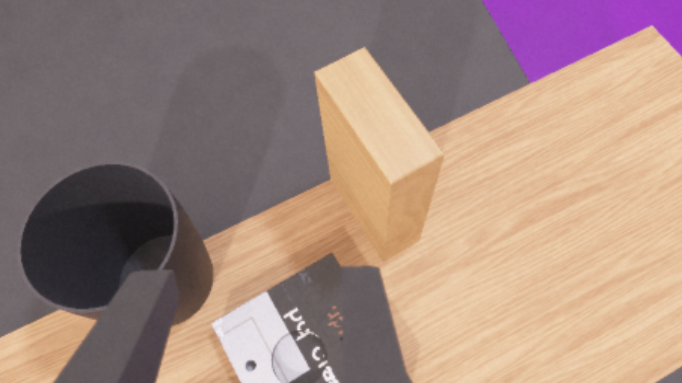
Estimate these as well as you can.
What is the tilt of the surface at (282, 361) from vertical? approx. 89°
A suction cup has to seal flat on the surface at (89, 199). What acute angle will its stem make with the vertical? approx. 87°
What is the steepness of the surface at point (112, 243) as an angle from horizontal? approx. 83°
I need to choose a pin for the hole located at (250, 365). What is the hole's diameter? approx. 7 mm
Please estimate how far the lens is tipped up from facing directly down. approx. 23°
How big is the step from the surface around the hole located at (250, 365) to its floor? approx. 10 mm
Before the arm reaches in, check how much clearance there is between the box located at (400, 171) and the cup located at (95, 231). approx. 92 mm
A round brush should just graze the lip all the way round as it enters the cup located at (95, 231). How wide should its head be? approx. 77 mm
